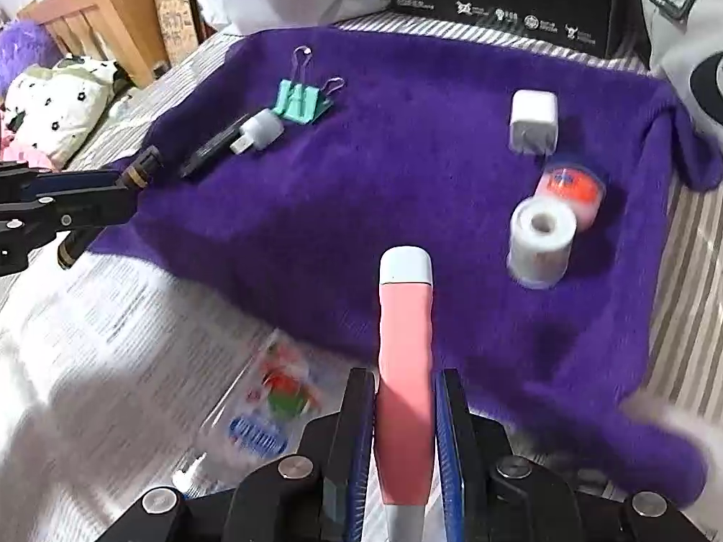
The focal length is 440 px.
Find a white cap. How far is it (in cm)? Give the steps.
Pixel: (406, 266)
Edge pixels: (380, 265), (431, 265)
Span in pixels = 431 − 380 = 51 px
True span ≈ 1.5 cm
Distance = focal length × true span ÷ span in pixels = 440 × 1.5 ÷ 51 = 12.9 cm
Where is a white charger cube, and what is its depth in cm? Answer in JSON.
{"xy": [534, 118], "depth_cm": 22.7}
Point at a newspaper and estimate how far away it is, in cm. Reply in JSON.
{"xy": [108, 356], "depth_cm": 22.5}
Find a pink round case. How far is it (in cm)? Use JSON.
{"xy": [572, 187], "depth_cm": 20.4}
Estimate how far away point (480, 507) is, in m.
0.068
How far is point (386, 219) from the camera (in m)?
0.237
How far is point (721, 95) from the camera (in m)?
0.193
